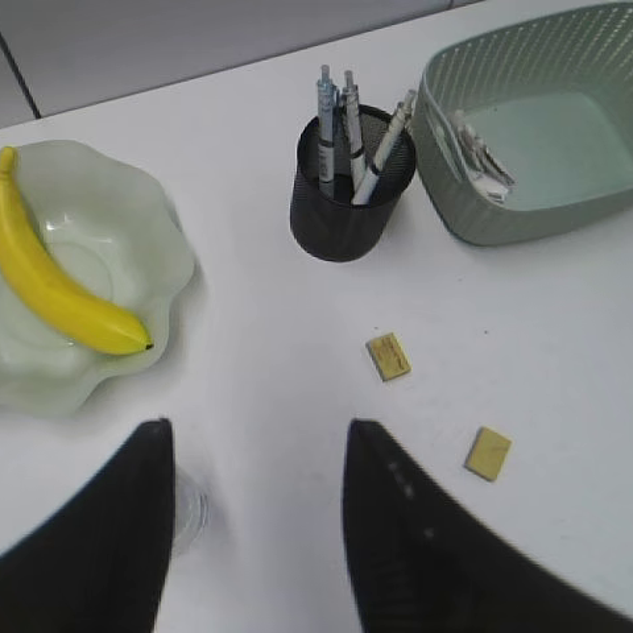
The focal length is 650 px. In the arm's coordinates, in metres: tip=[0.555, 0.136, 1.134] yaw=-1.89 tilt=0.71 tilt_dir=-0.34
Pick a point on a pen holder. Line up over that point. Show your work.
Pen holder: pixel (336, 230)
Going straight down, the gripper lands at: (238, 513)
Error right in the picture ≈ 0.068 m
Error up in the picture ≈ 0.195 m
Picture right, in the arm's axes = (cos(yaw), sin(yaw)) = (cos(-1.89), sin(-1.89)) = (-0.314, -0.949)
Picture up, in the arm's axes = (-sin(yaw), cos(yaw)) = (0.949, -0.314)
Move = error right × picture right + error up × picture up = 0.068 × (-0.314, -0.949) + 0.195 × (0.949, -0.314) = (0.164, -0.126) m
Target = tip + move = (0.555, 0.136) + (0.164, -0.126) = (0.719, 0.010) m
Length of the move = √(0.164² + (-0.126)²) = 0.207 m
Lined up before moving (within 0.02 m)? 0.207 ≥ 0.02, so no
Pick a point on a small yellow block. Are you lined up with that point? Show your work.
Small yellow block: pixel (488, 451)
Going straight down, the gripper lands at: (238, 513)
Error right in the picture ≈ 0.176 m
Error up in the picture ≈ 0.044 m
Picture right, in the arm's axes = (cos(yaw), sin(yaw)) = (cos(-1.89), sin(-1.89)) = (-0.314, -0.949)
Picture up, in the arm's axes = (-sin(yaw), cos(yaw)) = (0.949, -0.314)
Move = error right × picture right + error up × picture up = 0.176 × (-0.314, -0.949) + 0.044 × (0.949, -0.314) = (-0.014, -0.181) m
Target = tip + move = (0.555, 0.136) + (-0.014, -0.181) = (0.541, -0.045) m
Length of the move = √((-0.014)² + (-0.181)²) = 0.182 m
Lined up (within 0.02 m)? 0.182 ≥ 0.02, so no
